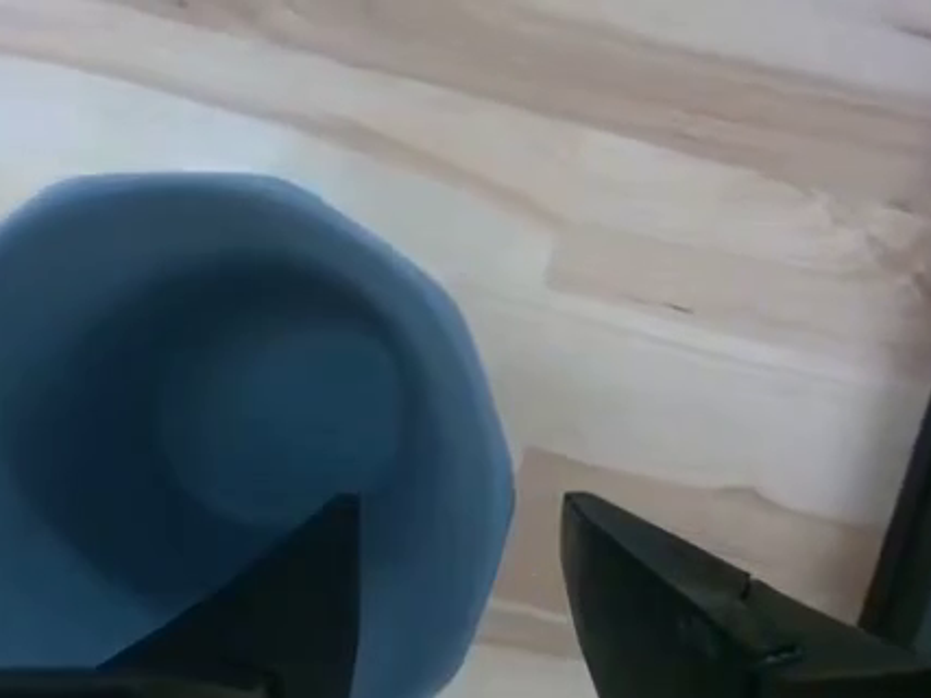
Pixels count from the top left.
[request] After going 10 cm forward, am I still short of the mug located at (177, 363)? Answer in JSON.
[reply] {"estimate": false}
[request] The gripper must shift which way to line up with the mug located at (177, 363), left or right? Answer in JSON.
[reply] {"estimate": "left"}
